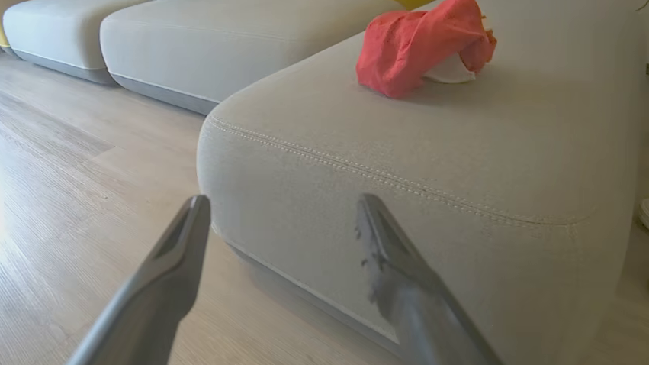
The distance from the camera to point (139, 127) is 129 centimetres.
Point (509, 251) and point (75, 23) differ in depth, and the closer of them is point (509, 251).
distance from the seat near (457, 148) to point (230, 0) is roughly 115 centimetres
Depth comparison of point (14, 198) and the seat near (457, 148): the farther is point (14, 198).
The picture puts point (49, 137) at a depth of 125 centimetres.
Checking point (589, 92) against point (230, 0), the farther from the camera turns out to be point (230, 0).
